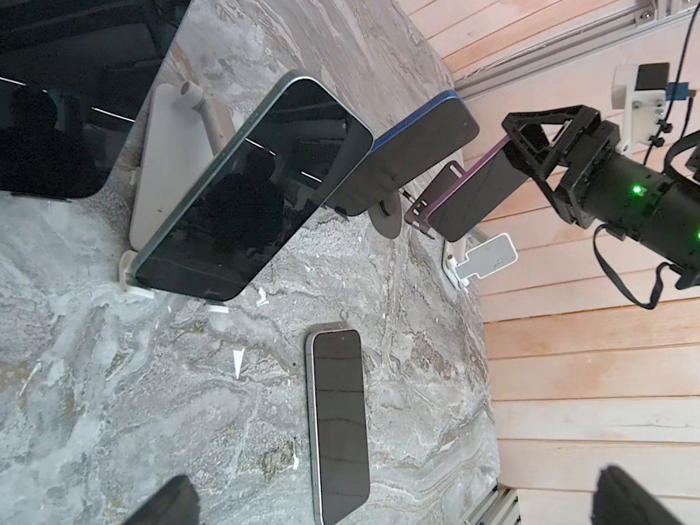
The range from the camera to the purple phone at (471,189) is 462 mm.
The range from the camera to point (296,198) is 263 mm.
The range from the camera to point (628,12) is 687 mm.
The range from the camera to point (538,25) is 729 mm.
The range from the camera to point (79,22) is 170 mm.
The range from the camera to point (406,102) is 630 mm.
